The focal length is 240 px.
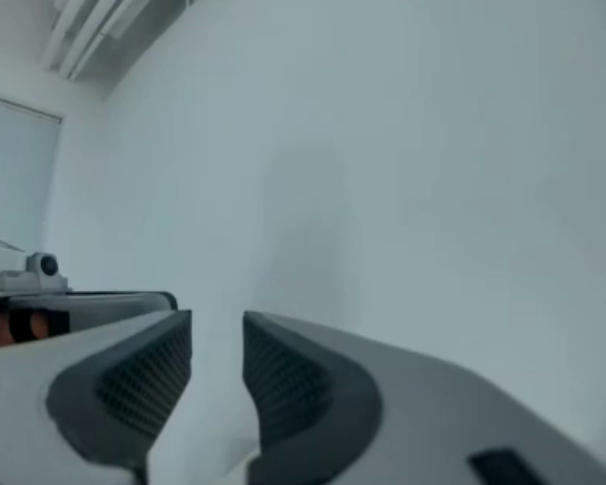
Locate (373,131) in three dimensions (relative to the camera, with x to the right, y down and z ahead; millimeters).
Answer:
(165, -234, 497)

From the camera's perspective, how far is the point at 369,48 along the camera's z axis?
0.482 metres

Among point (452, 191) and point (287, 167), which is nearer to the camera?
point (452, 191)

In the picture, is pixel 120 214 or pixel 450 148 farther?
pixel 120 214

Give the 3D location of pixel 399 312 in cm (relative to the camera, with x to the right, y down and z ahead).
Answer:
(19.2, 14.0, 48.7)

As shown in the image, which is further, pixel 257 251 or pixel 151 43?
pixel 151 43

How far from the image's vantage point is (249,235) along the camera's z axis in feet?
2.029

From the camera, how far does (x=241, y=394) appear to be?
0.575 meters

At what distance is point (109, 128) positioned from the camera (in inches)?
41.55

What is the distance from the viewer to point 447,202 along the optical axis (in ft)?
1.480

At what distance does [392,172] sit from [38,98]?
1.947m

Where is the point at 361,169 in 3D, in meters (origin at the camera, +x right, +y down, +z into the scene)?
(0.130, -0.154, 0.512)

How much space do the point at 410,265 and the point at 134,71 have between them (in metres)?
1.685

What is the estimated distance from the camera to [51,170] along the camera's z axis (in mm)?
859

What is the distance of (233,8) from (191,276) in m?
1.056

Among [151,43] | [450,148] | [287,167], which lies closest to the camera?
[450,148]

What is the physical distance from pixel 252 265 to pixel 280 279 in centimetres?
8.8

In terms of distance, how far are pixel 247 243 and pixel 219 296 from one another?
0.175m

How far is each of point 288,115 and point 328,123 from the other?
0.115 m

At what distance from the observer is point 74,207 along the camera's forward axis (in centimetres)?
100.3

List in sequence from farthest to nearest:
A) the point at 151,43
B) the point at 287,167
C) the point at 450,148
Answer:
the point at 151,43 → the point at 287,167 → the point at 450,148

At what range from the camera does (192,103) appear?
0.726m

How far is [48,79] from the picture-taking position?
2.398 feet
